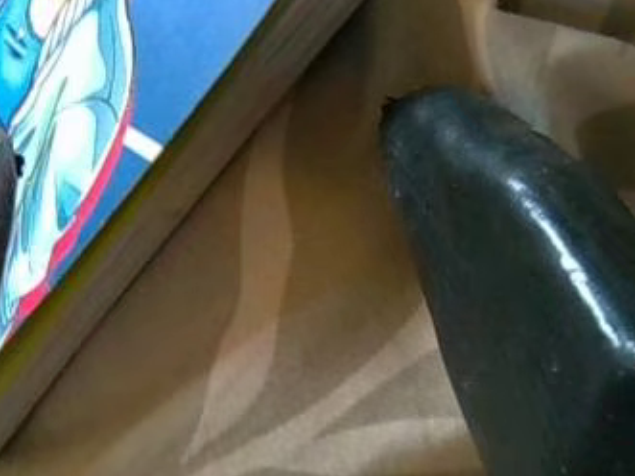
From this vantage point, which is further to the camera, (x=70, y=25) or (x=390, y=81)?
(x=70, y=25)

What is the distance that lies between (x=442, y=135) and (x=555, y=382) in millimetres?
32

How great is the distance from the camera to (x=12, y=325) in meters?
0.124

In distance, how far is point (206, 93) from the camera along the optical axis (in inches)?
4.02

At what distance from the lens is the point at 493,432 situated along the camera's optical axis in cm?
8.3

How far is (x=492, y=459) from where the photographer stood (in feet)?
0.279

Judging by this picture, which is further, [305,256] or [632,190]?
[305,256]

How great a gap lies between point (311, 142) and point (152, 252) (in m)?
0.033

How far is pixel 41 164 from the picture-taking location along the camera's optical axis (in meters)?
0.129

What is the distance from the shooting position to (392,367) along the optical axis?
107mm

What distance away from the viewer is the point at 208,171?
11.4 cm

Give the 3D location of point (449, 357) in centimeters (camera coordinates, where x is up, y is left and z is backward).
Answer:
(-1.4, -1.5, -9.4)

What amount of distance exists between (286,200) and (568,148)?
0.040 m

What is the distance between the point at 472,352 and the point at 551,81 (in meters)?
0.032

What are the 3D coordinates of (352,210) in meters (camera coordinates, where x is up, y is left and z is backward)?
(0.004, -0.004, -0.110)

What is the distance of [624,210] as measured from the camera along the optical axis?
0.244 feet

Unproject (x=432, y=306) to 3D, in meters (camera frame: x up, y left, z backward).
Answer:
(-0.008, -0.013, -0.097)

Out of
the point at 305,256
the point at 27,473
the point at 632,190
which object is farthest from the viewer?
the point at 27,473

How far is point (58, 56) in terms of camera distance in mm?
132

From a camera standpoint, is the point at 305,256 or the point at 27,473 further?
the point at 27,473

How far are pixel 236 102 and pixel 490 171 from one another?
0.134 ft

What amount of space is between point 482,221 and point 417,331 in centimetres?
3.1

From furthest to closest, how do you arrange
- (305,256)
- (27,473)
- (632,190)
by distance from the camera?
(27,473) → (305,256) → (632,190)
